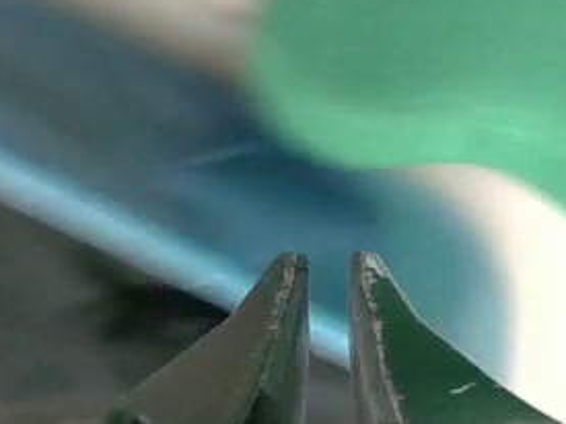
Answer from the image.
(1) Report the point-to-point distance between the spot at pixel x=276, y=369 and the spot at pixel x=350, y=15. Give it in centimetres.
Solution: 9.6
(2) Give me the depth of the spot at pixel x=558, y=52. Give it in centimetres.
Solution: 17.5
(3) Give the depth of the spot at pixel x=350, y=15 relative to the camera. Give it in centimetres.
Solution: 16.8
(4) Answer this for the image: the spot at pixel x=546, y=363 closer to the camera than the spot at pixel x=276, y=369? Return a boolean.
Solution: false
(5) Could you estimate how far the spot at pixel x=373, y=379 is from the camera in centimetres?
Solution: 9.1
(6) I wonder if the spot at pixel x=472, y=392 is further away from the camera than the spot at pixel x=147, y=186. Return a boolean.
Solution: false
